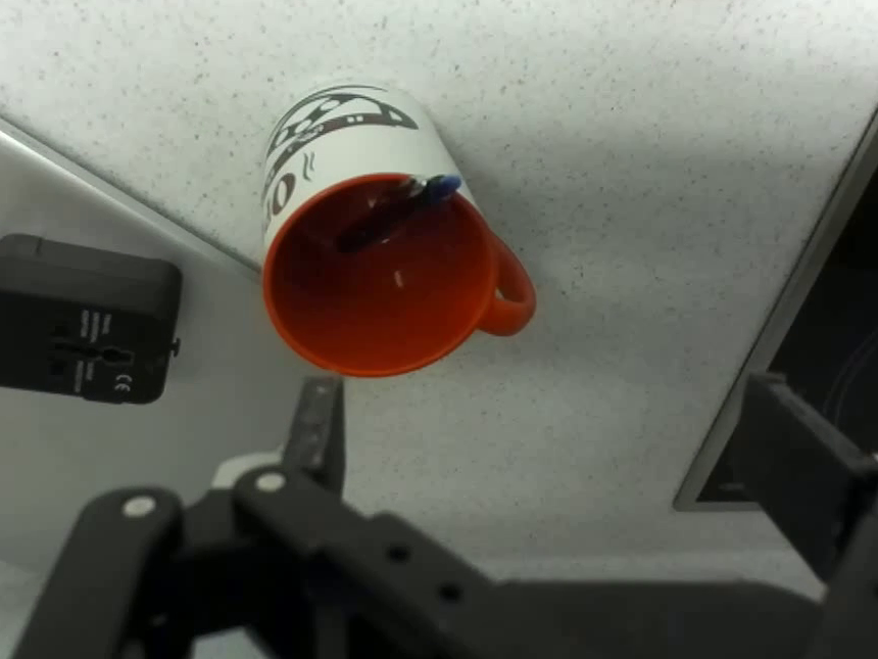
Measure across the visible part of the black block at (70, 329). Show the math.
Real size ~ 6.1 cm
Endpoints: (60, 394), (84, 246)
Size in the image = sqrt((84 - 60)**2 + (394 - 246)**2) = 150 px
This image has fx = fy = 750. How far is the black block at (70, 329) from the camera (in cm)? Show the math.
Distance = focal length * real size / size in the image = 750 * 6.1 / 150 = 30.5 cm
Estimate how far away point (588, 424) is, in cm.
45.5
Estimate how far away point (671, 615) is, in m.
0.090
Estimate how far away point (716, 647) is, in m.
0.085
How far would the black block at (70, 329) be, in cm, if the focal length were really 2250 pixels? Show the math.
Distance = focal length * real size / size in the image = 2250 * 6.1 / 150 = 91.5 cm
